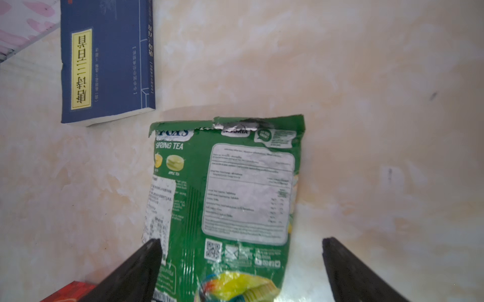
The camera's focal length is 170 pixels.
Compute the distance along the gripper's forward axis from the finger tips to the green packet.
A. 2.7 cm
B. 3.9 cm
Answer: A.
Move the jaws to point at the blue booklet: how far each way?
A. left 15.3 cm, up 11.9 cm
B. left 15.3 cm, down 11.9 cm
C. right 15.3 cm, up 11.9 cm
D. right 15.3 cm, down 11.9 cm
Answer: A.
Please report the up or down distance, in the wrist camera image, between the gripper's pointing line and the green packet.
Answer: up 1.0 cm
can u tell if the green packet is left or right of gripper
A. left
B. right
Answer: A.
